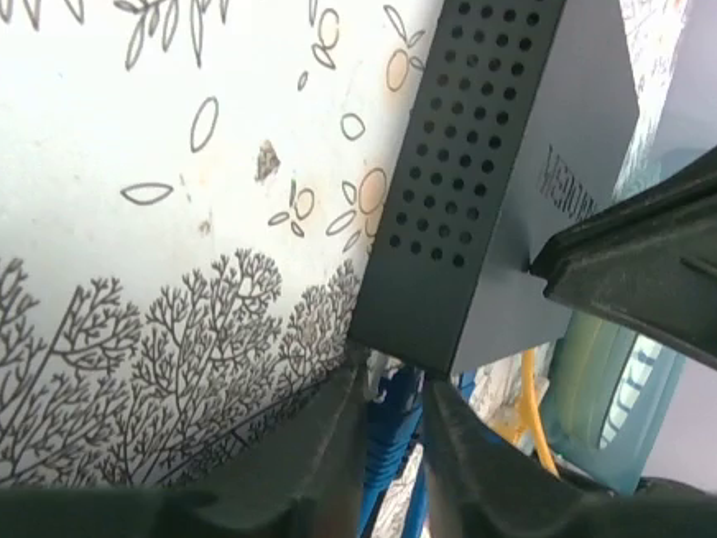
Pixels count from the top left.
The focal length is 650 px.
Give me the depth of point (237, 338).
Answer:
That's 10.7 centimeters.
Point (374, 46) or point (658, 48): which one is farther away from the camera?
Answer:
The more distant is point (658, 48).
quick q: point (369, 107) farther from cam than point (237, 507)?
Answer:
Yes.
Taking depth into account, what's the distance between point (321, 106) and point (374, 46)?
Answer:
Straight line: 1.8 centimeters.
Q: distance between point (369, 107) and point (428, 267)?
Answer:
That's roughly 3.5 centimeters.
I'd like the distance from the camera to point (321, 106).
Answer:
Maybe 10.9 centimeters.
